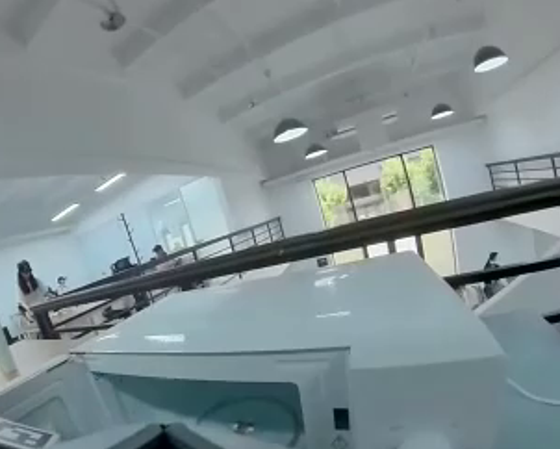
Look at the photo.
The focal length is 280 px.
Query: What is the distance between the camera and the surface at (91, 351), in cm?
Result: 26.4cm
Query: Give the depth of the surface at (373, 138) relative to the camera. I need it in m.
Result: 6.788m
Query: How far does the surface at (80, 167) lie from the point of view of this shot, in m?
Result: 2.538m
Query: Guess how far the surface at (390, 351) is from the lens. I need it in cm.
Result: 17.6cm
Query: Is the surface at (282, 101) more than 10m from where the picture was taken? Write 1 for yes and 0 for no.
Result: 0
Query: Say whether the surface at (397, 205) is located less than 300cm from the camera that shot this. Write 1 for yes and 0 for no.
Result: 0
